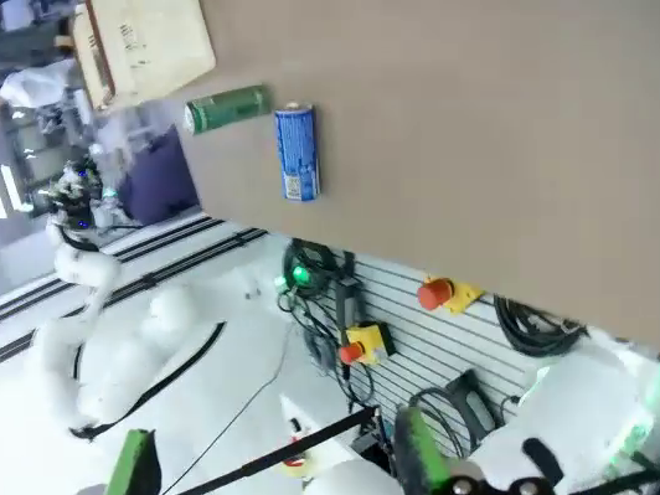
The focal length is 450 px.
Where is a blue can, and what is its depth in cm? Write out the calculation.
Position in the image: (297, 143)
Edge pixels: (278, 154), (315, 151)
Span in the image = sqrt((315 - 278)^2 + (154 - 151)^2) = 37 px
Actual span ≈ 5.1 cm
Depth = focal length * actual span / span in the image = 450 * 5.1 / 37 = 62.0 cm
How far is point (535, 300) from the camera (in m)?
0.38
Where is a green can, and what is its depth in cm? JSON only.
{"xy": [216, 111], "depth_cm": 61.3}
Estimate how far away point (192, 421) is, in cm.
176.2
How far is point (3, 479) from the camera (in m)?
1.47
